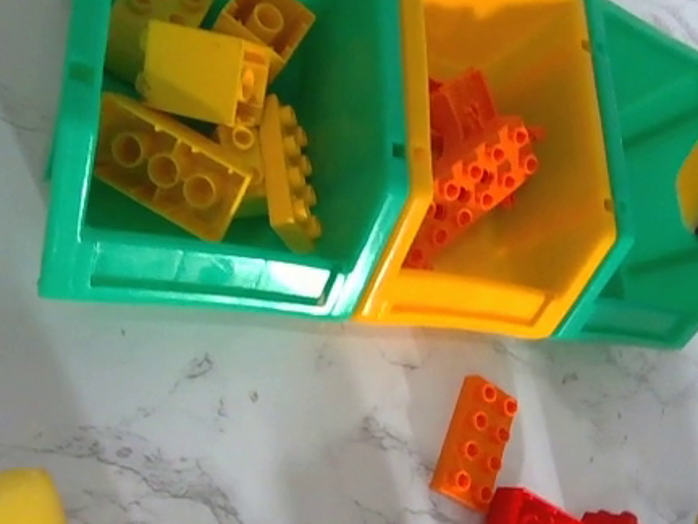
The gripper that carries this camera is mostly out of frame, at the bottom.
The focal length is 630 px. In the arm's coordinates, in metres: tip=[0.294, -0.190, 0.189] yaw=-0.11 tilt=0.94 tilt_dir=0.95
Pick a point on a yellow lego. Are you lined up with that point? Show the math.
Yellow lego: pixel (151, 157)
Where the gripper would land if it went straight down: (118, 487)
Gap right in the picture: about -0.009 m, after correcting for the viewing angle (in raw pixels, the point is right of the landing spot)
Gap up in the picture: about 0.123 m
Picture right, in the arm's axes = (cos(yaw), sin(yaw)) = (cos(-0.11), sin(-0.11)) = (0.994, -0.110)
Picture up, in the arm's axes = (-sin(yaw), cos(yaw)) = (0.110, 0.994)
Move = gap right * picture right + gap up * picture up = -0.009 * (0.994, -0.110) + 0.123 * (0.110, 0.994) = (0.005, 0.123) m
Target = tip + move = (0.294, -0.190) + (0.005, 0.123) = (0.299, -0.067) m
Distance to move = sqrt(0.005^2 + 0.123^2) = 0.123 m
Lined up (within 0.02 m)? 0.123 >= 0.02, so no
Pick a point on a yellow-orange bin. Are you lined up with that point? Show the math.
Yellow-orange bin: pixel (480, 8)
Where the gripper would land if it went straight down: (118, 487)
Gap right in the picture: about 0.139 m
Gap up in the picture: about 0.241 m
Picture right, in the arm's axes = (cos(yaw), sin(yaw)) = (cos(-0.11), sin(-0.11)) = (0.994, -0.110)
Picture up, in the arm's axes = (-sin(yaw), cos(yaw)) = (0.110, 0.994)
Move = gap right * picture right + gap up * picture up = 0.139 * (0.994, -0.110) + 0.241 * (0.110, 0.994) = (0.165, 0.224) m
Target = tip + move = (0.294, -0.190) + (0.165, 0.224) = (0.459, 0.034) m
Distance to move = sqrt(0.165^2 + 0.224^2) = 0.278 m
Lined up (within 0.02 m)? 0.278 >= 0.02, so no
